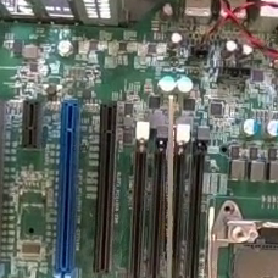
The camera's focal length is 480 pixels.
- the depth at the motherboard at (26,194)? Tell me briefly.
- 255 mm, roughly.
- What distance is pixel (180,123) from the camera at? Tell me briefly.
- Pixel (180,123) sits about 254 mm away.
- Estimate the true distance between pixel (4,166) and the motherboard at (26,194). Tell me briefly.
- My estimate is 19 mm.
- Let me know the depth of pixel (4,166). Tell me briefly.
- About 255 mm from the camera.
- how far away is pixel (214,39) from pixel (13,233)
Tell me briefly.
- Best guess: 149 mm.
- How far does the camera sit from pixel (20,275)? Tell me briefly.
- Somewhere near 252 mm.
